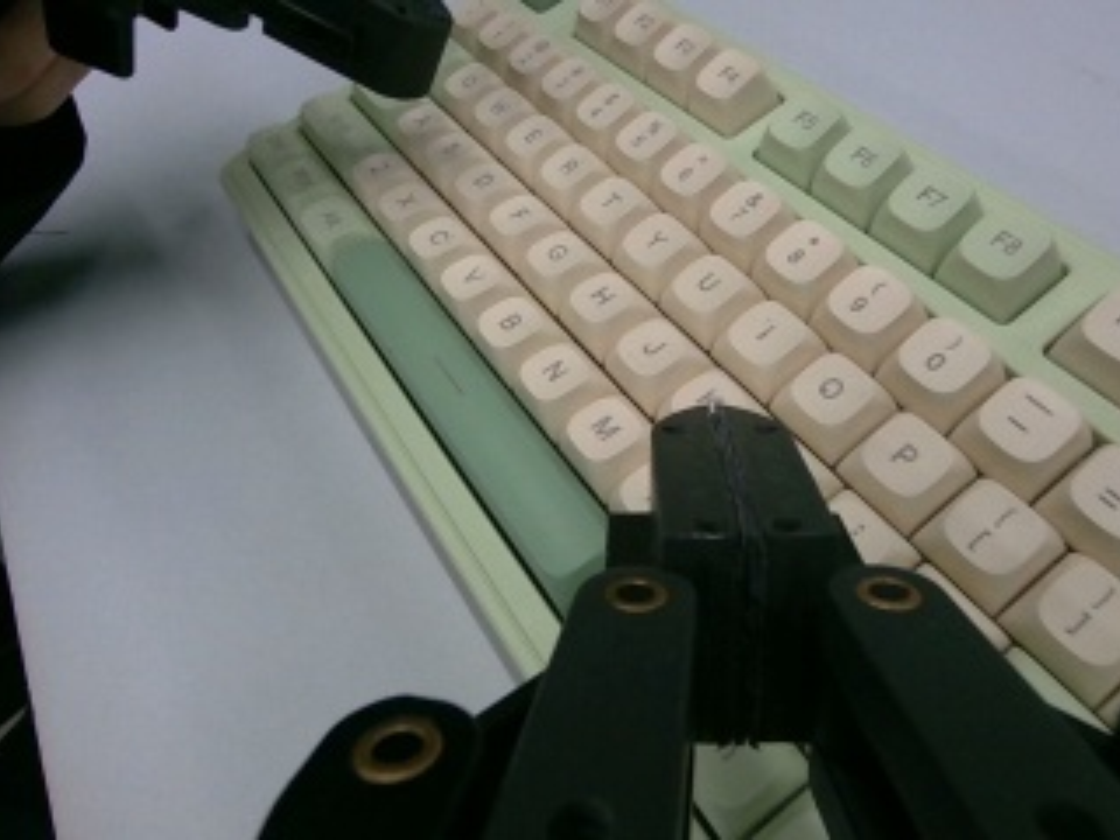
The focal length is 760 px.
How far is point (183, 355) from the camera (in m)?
0.226
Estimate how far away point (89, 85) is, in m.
0.329
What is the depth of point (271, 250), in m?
0.212
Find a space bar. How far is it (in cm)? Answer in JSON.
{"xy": [540, 505], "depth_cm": 14.7}
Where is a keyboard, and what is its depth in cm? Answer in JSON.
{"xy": [593, 243], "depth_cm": 18.7}
